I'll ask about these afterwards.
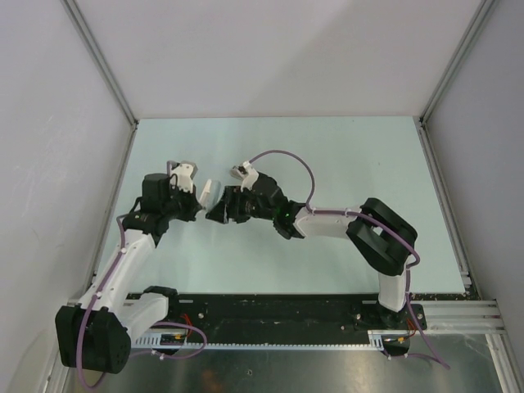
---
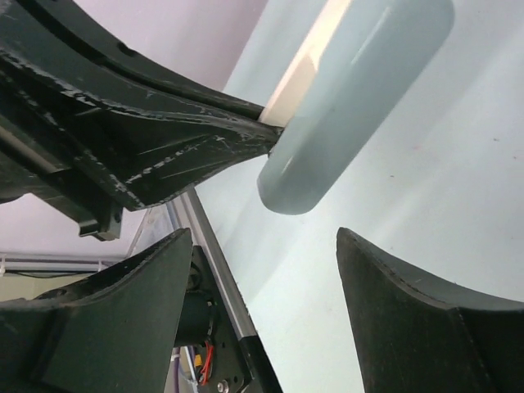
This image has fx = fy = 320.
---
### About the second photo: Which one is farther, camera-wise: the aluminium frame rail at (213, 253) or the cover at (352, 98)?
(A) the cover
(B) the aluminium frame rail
B

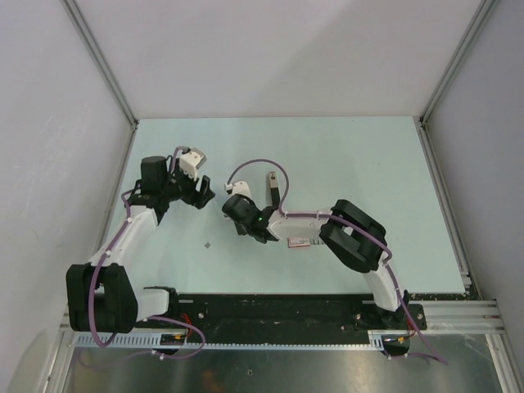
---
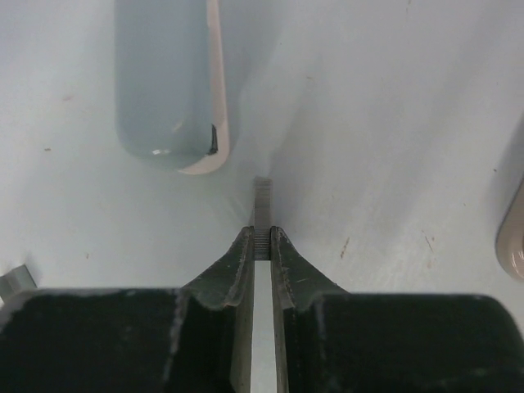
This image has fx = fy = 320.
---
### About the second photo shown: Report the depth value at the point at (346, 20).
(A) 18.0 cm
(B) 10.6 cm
B

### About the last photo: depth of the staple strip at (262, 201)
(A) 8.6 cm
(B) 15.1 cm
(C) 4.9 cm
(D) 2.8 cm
B

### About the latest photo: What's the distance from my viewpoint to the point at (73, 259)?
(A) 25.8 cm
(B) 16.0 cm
B

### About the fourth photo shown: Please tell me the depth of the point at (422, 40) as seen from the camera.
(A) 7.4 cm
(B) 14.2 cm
B

